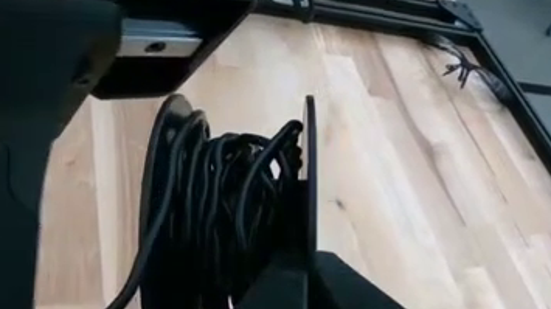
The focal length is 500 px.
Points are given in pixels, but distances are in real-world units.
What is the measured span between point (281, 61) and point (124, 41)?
43.9cm

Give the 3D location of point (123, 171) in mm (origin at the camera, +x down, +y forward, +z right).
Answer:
(14, 406, -124)

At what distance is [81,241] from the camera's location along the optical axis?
357 millimetres

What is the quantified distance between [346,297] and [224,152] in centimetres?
6.1

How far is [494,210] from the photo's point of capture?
54.4 centimetres

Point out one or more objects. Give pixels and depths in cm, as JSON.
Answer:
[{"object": "small black round disc spool", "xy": [221, 219], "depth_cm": 12.3}]

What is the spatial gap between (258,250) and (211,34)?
2.89 inches

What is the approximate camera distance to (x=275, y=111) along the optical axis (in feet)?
1.699

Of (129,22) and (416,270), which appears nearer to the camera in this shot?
(129,22)

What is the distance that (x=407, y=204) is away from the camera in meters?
0.502

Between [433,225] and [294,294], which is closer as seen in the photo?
[294,294]

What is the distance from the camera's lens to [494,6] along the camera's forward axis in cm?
288.8

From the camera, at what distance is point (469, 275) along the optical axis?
1.546 feet

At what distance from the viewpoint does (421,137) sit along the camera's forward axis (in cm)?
57.8

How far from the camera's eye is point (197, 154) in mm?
129

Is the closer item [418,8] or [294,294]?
[294,294]

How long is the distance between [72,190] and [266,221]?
0.299 m

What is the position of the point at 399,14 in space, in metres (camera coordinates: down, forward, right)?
(-0.196, 0.725, 0.174)
